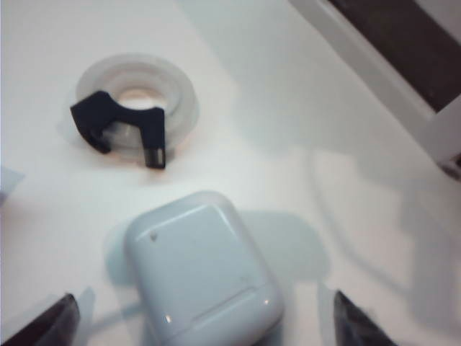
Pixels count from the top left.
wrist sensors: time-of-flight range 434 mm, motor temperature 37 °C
How far must the arm move sideways so the gripper is aligned with the point located at (202, 274)? [cm] Reply in plain English.
=> 0.2 cm left to line up with the point located at (202, 274).
How much more forward travel do the fingers need to be level with the black clip located at (135, 118)? [cm] Tell me briefly.
=> 6.0 cm in the pointing direction.
Measure the sideways offset of the black clip located at (135, 118) from the jaws. [cm] Tell me briefly.
=> Probably 3.2 cm left.
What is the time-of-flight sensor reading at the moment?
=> The time-of-flight sensor reads 434 mm.
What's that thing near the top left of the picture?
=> It looks like a roll of clear tape in a small dispenser with a black cutter.
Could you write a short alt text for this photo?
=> A pale, rounded case and a small ring-shaped item with a black piece sit on a white surface, seen from close above.
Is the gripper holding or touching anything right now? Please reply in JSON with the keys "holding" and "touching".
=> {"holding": null, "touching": null}
